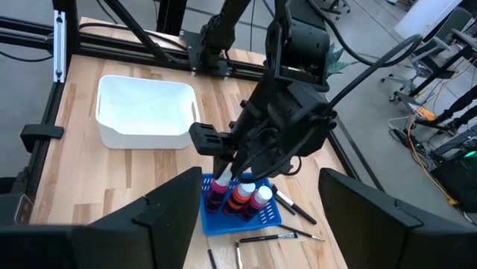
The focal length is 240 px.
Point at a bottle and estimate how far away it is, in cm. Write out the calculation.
Position in the image: (242, 191)
Opposite edges: (231, 193), (247, 203)
Size in the image = √((247 − 231)² + (203 − 193)²) = 19 px
Real size ≈ 3.3 cm
Depth = focal length × real size / size in the image = 240 × 3.3 / 19 = 41.7 cm
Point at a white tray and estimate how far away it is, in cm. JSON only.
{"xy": [146, 107], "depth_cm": 58.0}
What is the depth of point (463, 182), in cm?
234.1
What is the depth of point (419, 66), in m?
3.413
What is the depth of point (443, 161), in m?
2.635
